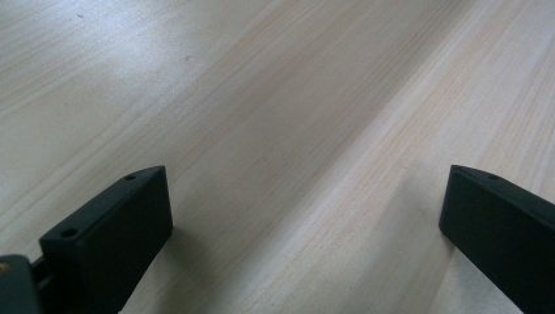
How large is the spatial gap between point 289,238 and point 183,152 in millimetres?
65

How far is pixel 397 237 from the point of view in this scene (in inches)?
4.62

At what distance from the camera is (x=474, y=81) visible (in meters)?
0.16

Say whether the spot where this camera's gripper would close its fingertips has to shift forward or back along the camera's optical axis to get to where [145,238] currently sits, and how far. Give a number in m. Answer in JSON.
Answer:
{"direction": "back", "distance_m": 0.033}

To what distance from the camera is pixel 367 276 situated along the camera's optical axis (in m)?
0.11

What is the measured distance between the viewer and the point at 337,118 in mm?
146

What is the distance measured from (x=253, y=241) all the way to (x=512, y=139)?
5.35 inches

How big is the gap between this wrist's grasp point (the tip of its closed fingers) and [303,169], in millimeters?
19

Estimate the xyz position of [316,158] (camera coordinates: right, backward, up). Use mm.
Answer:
(18, -135, -1)

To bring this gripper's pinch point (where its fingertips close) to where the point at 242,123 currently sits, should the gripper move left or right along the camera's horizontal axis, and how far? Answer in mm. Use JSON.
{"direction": "left", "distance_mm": 27}

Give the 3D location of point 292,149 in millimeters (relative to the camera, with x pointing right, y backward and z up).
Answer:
(7, -137, 4)

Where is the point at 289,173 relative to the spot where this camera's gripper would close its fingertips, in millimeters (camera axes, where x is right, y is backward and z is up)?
(-4, -18, 0)

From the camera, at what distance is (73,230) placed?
0.06 meters

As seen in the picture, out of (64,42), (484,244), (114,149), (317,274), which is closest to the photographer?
(484,244)

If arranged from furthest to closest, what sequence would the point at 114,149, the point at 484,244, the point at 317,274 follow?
1. the point at 114,149
2. the point at 317,274
3. the point at 484,244

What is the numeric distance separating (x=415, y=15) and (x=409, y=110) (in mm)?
82

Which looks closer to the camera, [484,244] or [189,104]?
[484,244]

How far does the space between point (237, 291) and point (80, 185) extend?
0.283 ft

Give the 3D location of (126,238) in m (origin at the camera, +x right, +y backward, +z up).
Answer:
(-0.038, -0.071, -0.021)

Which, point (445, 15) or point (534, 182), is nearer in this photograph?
point (534, 182)

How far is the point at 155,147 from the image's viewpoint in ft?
0.45

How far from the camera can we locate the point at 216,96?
0.15 meters

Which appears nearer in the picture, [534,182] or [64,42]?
[534,182]

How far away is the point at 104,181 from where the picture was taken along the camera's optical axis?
12.9 cm

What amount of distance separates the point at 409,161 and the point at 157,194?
0.11 m

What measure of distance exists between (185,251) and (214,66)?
4.05 inches

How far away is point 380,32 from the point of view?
17.7 centimetres
